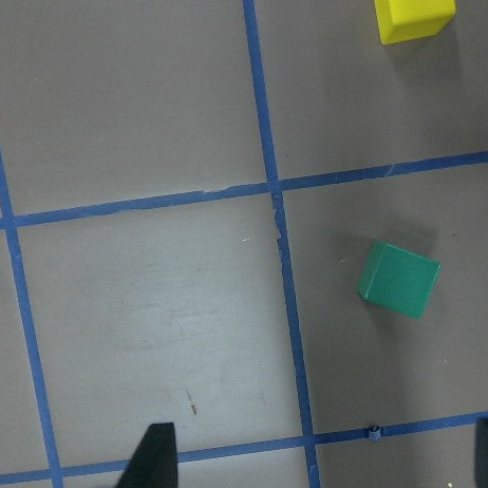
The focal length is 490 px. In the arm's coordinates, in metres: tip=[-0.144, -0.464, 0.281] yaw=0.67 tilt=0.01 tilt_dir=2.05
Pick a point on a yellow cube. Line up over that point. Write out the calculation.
Yellow cube: pixel (404, 20)
Spot straight below the gripper: (297, 288)
Gap right in the image ≈ 0.083 m
Gap up in the image ≈ 0.216 m
Image right, in the arm's axes = (cos(yaw), sin(yaw)) = (cos(0.67), sin(0.67)) = (0.784, 0.621)
Image up, in the arm's axes = (-sin(yaw), cos(yaw)) = (-0.621, 0.784)
Move = gap right · image right + gap up · image up = 0.083 · (0.784, 0.621) + 0.216 · (-0.621, 0.784) = (-0.069, 0.221) m
Goal = tip + move = (-0.144, -0.464) + (-0.069, 0.221) = (-0.213, -0.243) m
Length of the move = √((-0.069)² + 0.221²) = 0.232 m
Lined up before the move (within 0.02 m)? 0.232 ≥ 0.02, so no
